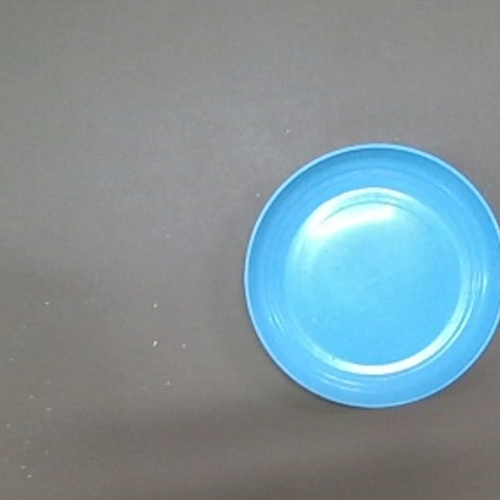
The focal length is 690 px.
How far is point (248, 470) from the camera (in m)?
0.56
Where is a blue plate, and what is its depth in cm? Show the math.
Position in the image: (378, 271)
Edges: (282, 369), (468, 183)
Apparent size = sqrt((468 - 282)**2 + (369 - 183)**2) = 263 px
True size ~ 19.8 cm
Depth = focal length * true size / apparent size = 690 * 19.8 / 263 = 51.9 cm
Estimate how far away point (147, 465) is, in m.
0.56
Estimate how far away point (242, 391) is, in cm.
55.1
